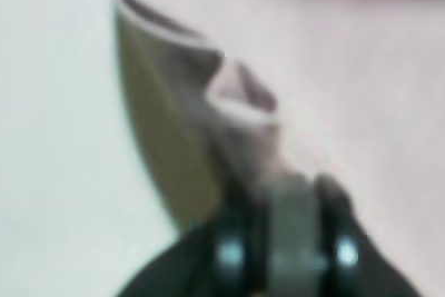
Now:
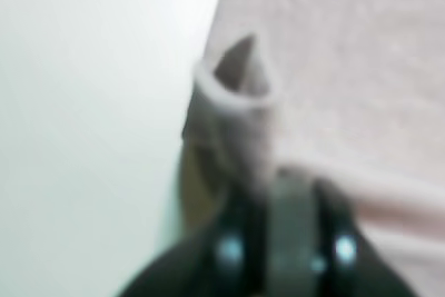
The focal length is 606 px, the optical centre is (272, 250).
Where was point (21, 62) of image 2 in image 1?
out of view
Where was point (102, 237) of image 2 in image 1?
out of view
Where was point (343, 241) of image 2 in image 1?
on the gripper
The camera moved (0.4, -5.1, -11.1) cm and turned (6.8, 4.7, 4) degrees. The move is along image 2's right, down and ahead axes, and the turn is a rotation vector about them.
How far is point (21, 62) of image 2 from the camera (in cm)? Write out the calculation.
Same point in image 1: out of view, so can't triangulate
Depth ≈ 25.7 cm
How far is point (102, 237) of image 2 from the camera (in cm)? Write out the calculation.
Same point in image 1: out of view, so can't triangulate
Depth ≈ 25.7 cm
